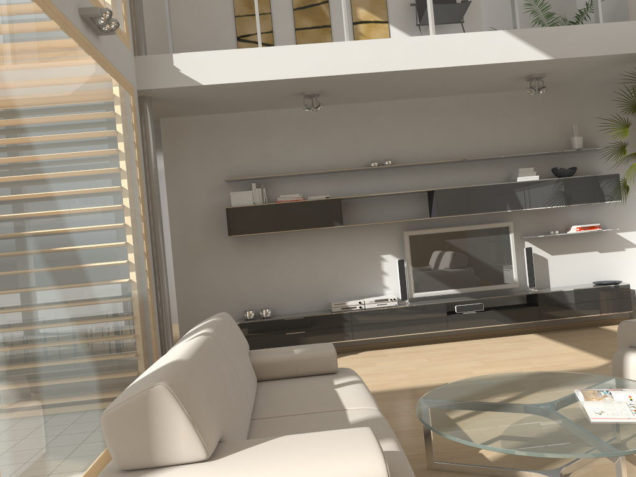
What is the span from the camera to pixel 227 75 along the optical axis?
491cm

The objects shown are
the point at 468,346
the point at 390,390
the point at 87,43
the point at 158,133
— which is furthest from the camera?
the point at 158,133

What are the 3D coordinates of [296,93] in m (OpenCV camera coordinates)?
(-0.21, -1.44, 5.46)

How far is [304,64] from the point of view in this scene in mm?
4952

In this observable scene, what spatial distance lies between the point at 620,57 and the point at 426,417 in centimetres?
440

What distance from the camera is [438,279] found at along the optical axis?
6031 mm

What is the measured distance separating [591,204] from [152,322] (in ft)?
15.3

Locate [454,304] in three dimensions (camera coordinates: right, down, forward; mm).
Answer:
(1518, 729, 6132)

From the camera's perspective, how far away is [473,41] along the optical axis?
16.6 feet

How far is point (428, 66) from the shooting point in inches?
198

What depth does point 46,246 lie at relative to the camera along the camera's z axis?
2.73 meters

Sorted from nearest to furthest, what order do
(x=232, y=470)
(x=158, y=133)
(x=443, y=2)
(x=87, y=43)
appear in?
(x=232, y=470), (x=87, y=43), (x=443, y=2), (x=158, y=133)

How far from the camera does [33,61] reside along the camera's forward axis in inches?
109

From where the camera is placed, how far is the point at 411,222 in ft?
20.0

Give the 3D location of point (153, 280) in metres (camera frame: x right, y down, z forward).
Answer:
(-1.44, 0.37, 4.81)

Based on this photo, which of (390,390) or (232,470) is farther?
(390,390)

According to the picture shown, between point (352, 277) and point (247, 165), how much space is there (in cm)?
168

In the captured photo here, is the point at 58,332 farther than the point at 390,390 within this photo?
No

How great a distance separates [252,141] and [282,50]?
4.28 feet

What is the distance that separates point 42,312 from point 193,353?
953mm

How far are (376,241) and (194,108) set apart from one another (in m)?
2.39

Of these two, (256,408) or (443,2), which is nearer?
(256,408)

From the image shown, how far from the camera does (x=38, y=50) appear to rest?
9.36 feet
